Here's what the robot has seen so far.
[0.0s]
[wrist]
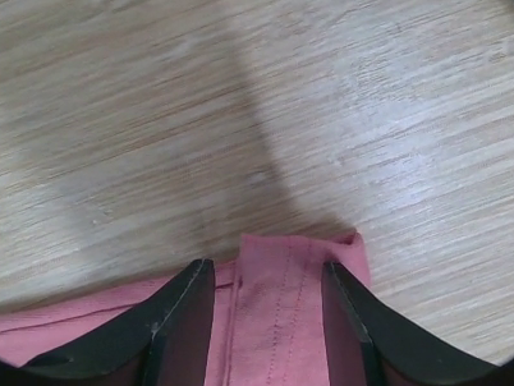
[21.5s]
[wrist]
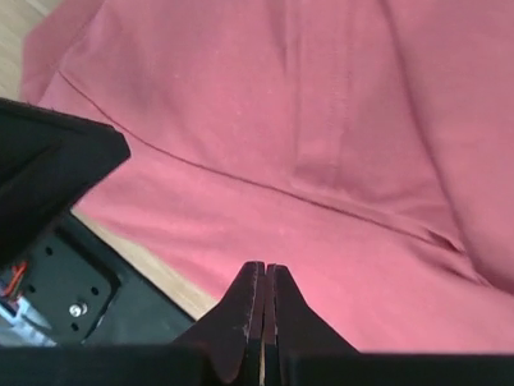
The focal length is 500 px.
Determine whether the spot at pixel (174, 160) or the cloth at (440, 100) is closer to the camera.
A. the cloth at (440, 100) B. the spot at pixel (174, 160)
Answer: A. the cloth at (440, 100)
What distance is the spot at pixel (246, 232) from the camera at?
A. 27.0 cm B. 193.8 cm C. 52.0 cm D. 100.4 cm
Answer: A. 27.0 cm
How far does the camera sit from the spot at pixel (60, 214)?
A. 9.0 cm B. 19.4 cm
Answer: B. 19.4 cm
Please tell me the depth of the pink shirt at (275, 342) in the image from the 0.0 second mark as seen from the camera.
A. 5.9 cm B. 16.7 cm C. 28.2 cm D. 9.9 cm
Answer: B. 16.7 cm
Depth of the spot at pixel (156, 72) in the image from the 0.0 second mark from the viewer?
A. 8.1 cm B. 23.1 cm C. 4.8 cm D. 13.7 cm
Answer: D. 13.7 cm
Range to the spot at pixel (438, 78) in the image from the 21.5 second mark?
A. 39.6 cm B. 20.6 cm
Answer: B. 20.6 cm
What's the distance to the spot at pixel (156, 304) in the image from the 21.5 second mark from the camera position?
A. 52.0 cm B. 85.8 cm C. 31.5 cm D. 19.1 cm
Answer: C. 31.5 cm
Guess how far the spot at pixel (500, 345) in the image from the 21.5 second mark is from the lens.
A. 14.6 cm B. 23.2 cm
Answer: B. 23.2 cm
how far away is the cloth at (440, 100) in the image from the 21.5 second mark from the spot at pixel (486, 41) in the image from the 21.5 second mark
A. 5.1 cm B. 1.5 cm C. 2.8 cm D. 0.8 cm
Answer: C. 2.8 cm
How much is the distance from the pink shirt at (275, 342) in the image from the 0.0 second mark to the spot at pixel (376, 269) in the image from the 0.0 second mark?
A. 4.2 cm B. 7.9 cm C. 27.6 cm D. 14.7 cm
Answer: A. 4.2 cm
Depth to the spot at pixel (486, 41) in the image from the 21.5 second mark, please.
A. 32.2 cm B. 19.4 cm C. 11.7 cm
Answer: B. 19.4 cm
